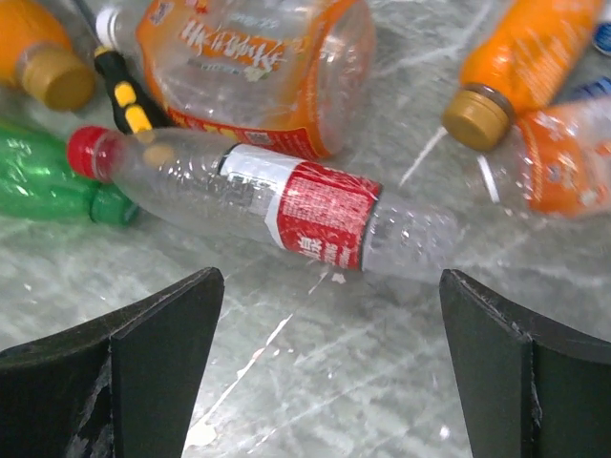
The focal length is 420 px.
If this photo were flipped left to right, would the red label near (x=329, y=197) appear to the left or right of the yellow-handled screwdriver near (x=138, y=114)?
left

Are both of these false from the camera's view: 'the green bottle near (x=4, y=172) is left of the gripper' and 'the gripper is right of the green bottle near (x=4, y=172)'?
no

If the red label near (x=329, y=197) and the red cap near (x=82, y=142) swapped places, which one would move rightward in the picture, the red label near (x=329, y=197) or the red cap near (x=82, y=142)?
the red cap

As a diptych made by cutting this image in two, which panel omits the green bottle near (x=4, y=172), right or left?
right

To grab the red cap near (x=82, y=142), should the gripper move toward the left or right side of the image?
left

